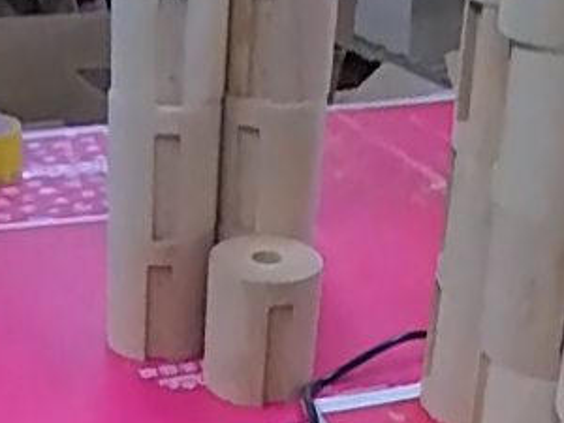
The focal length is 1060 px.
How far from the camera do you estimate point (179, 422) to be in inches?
29.01

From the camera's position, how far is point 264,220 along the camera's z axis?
0.860 meters

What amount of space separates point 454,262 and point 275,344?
139mm

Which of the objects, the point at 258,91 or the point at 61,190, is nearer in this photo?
the point at 258,91

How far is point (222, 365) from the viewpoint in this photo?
78.2cm

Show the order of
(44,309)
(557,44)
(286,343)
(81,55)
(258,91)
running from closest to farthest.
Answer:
(557,44) < (286,343) < (258,91) < (44,309) < (81,55)

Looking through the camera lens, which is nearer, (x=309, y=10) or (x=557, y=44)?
(x=557, y=44)

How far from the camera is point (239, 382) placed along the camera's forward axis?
769mm

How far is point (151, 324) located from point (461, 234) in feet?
0.793

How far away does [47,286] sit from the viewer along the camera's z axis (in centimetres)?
107.6

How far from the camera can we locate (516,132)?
0.624 meters

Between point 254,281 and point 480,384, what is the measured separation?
17.5 centimetres

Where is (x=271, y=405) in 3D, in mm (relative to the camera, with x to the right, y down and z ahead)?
(-7, 139, 758)

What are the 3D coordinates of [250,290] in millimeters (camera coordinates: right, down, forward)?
(-22, 56, 749)

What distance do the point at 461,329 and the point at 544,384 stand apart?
10.5cm

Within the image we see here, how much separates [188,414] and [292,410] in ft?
0.241

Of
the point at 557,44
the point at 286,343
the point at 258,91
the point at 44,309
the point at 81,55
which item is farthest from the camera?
the point at 81,55

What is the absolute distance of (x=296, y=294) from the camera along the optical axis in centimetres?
73.9

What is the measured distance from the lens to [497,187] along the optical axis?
65.5 centimetres

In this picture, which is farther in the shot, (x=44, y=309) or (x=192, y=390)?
(x=44, y=309)

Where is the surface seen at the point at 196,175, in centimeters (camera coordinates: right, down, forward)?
(-6.5, -2.7, 81.3)

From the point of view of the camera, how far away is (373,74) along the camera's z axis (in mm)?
2051
